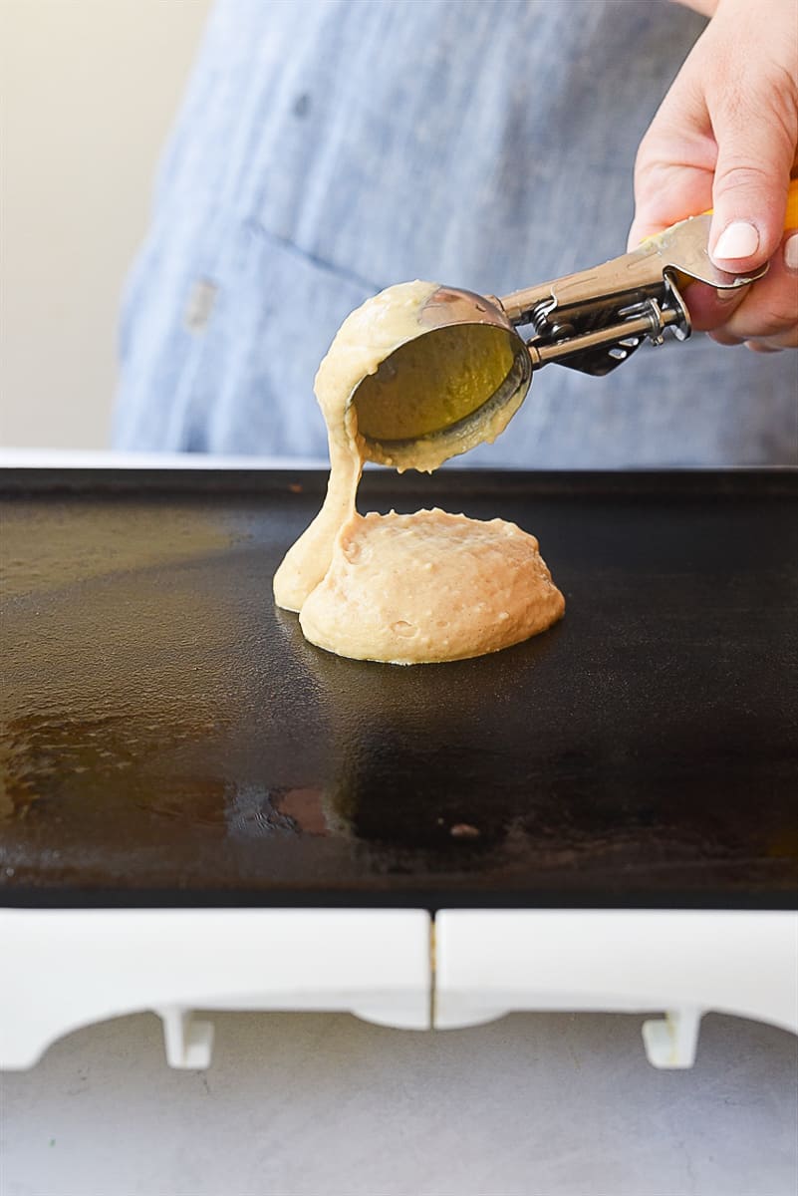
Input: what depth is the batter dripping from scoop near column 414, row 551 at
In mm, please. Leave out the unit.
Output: 589
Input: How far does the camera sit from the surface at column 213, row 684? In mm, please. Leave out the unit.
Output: 557
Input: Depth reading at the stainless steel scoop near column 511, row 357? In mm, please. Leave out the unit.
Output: 586
